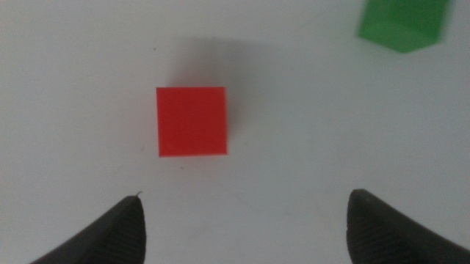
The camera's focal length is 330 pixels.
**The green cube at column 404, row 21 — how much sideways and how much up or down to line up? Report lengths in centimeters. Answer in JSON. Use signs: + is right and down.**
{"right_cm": 12.8, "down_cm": -5.5}

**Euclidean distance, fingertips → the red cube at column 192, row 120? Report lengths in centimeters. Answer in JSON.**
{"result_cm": 13.2}

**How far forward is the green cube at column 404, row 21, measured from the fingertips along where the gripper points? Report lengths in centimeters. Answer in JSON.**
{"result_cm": 17.4}

